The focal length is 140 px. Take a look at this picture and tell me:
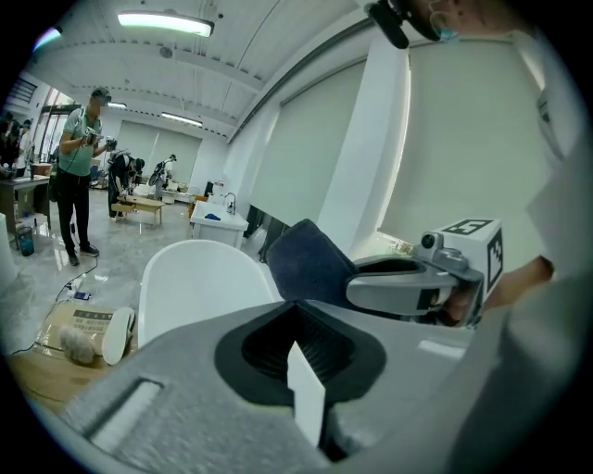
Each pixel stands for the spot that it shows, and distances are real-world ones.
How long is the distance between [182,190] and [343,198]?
208.67 inches

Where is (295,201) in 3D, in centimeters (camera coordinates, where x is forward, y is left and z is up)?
(108.5, 0.7, 26.6)

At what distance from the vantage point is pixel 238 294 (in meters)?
0.891

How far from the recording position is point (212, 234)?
1156 mm

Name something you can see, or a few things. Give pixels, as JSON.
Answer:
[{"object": "low wooden table", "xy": [140, 205]}]

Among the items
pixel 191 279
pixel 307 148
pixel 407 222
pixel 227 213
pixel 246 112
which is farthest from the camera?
pixel 246 112

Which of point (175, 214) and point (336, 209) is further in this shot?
point (175, 214)

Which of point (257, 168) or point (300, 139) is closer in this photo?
point (300, 139)

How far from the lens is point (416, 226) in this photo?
46.1 centimetres

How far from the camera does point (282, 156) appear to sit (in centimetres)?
139.2

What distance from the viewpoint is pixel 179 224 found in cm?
245.5

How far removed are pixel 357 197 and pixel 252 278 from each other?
0.807m

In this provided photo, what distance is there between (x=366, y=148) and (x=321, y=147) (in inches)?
22.13

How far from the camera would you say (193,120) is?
249.2cm

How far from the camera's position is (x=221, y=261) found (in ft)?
3.121

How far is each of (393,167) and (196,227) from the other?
55.51 inches

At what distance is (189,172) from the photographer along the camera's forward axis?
387.9cm

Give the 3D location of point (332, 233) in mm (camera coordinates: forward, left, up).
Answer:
(588, -155, 5)
